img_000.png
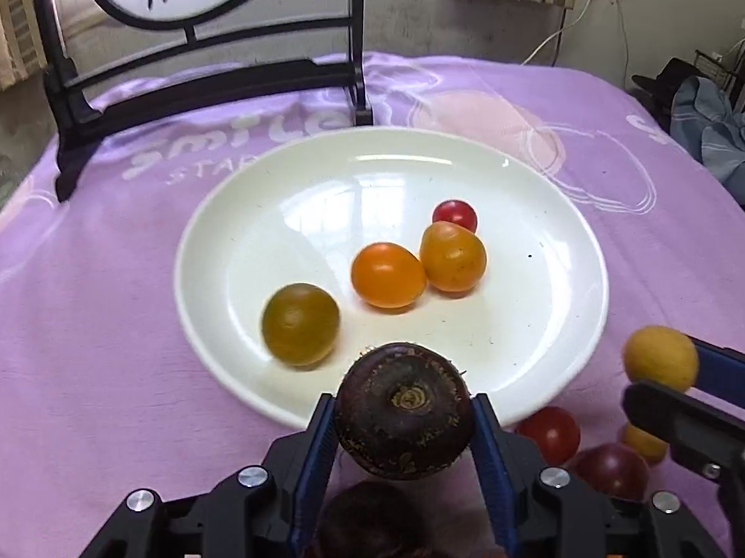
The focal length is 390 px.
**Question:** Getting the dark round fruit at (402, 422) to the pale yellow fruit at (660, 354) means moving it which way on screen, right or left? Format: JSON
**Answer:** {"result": "right"}

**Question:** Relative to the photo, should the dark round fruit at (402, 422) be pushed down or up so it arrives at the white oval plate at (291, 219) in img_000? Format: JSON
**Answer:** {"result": "up"}

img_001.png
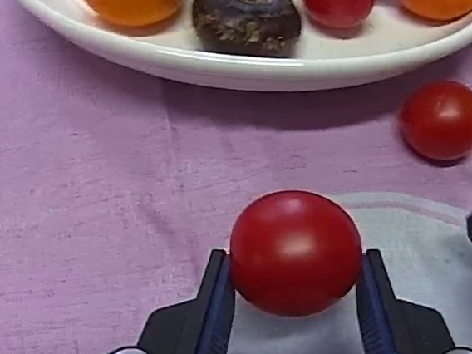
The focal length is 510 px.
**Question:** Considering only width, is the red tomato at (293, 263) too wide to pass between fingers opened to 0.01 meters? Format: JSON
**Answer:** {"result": true}

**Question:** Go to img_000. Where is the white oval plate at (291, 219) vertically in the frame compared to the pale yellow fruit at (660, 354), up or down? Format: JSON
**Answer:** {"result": "up"}

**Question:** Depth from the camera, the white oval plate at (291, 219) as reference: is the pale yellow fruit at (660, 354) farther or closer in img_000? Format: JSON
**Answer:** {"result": "closer"}

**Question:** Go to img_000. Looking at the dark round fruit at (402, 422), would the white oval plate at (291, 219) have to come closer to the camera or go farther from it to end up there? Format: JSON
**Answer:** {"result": "closer"}

